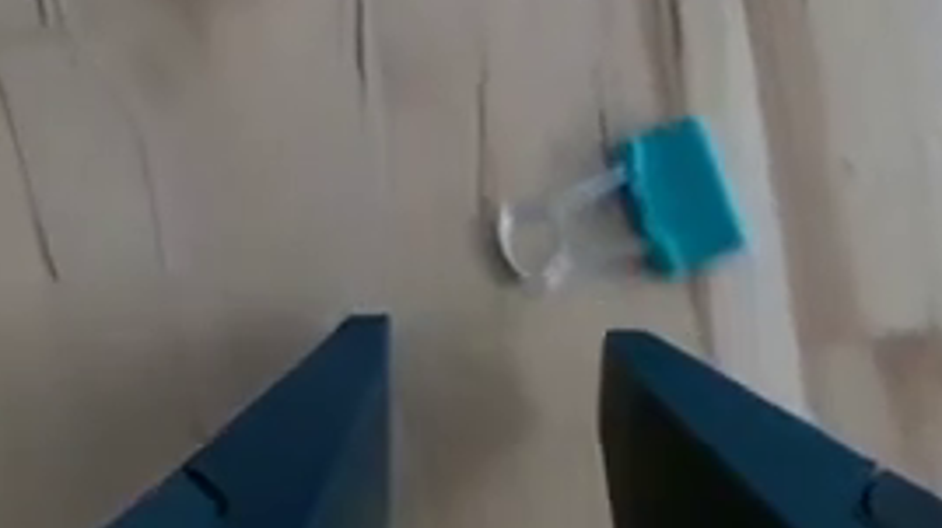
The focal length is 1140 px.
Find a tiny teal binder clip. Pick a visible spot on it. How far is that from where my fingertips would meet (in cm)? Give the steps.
Where the fingertips would meet: pixel (514, 372), depth ~ 10.9 cm
Tiny teal binder clip: pixel (667, 176), depth ~ 11.9 cm
Forward = object depth - fingertip depth = 11.9 - 10.9 = 1.0 cm
Right of the fingertips ~ 1.7 cm
Down from the fingertips ~ -1.9 cm
Total distance = sqrt(forward**2 + right**2 + down**2) = sqrt(1.0**2 + 1.7**2 + (-1.9)**2) = 2.7 cm
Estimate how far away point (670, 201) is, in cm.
11.9
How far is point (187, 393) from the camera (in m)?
0.110
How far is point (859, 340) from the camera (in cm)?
12.1
